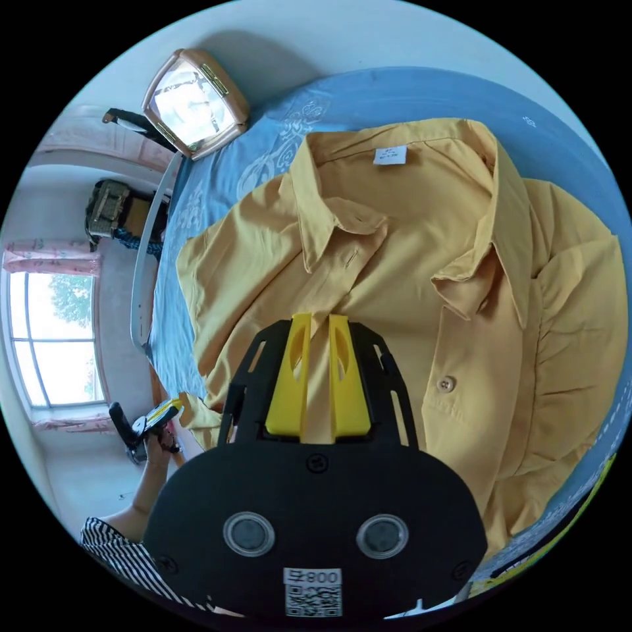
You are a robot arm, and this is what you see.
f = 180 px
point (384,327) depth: 14 cm
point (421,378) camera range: 13 cm
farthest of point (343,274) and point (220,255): Point (220,255)
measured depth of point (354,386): 7 cm
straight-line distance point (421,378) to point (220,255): 28 cm
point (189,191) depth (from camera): 37 cm
